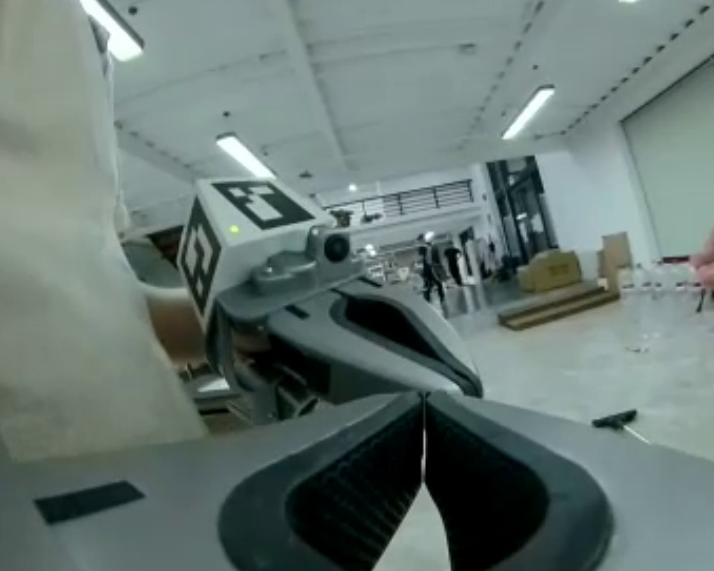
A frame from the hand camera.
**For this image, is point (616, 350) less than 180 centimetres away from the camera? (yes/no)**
No

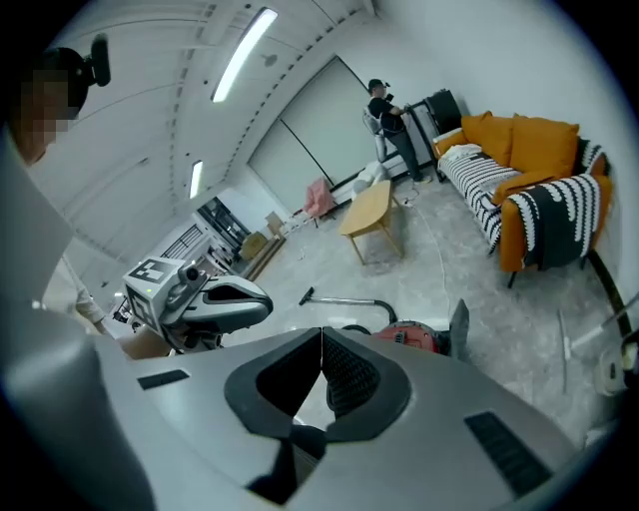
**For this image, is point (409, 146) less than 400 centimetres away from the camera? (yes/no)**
Yes

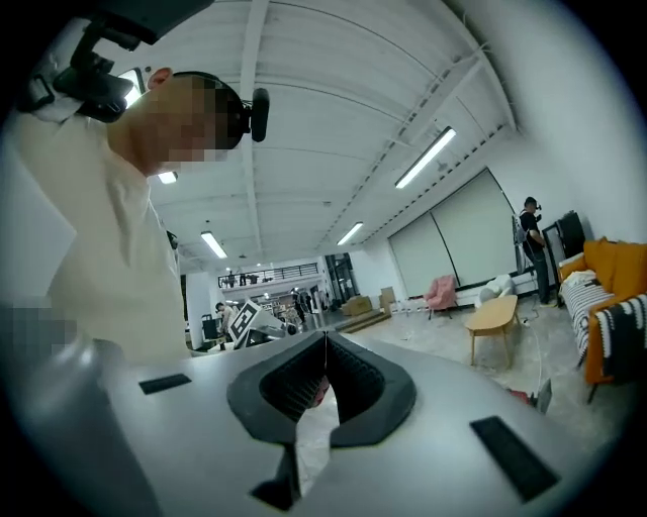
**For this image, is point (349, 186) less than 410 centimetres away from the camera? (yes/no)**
Yes

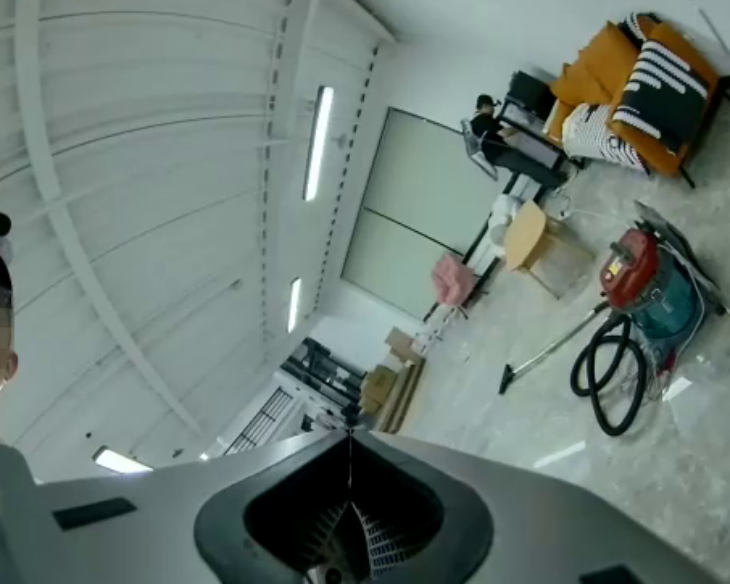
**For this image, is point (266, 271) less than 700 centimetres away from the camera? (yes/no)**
Yes

